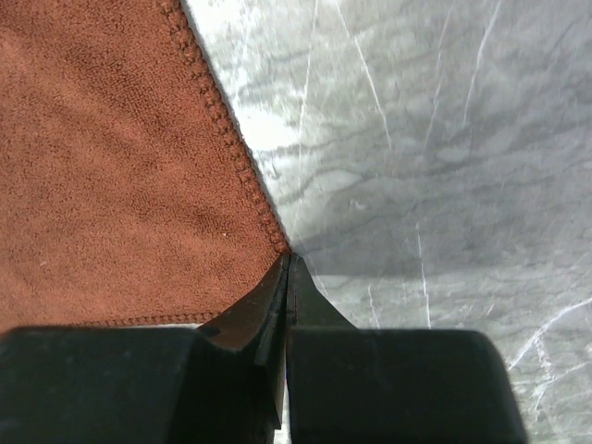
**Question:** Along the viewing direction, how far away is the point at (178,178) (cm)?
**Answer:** About 13.4 cm from the camera.

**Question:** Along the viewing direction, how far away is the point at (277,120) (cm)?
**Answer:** About 12.0 cm from the camera.

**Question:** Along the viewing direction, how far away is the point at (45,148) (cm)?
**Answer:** About 13.4 cm from the camera.

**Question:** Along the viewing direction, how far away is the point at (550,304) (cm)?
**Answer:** About 14.9 cm from the camera.

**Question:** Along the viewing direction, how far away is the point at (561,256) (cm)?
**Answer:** About 13.6 cm from the camera.

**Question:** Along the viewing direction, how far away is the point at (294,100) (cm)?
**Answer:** About 11.6 cm from the camera.

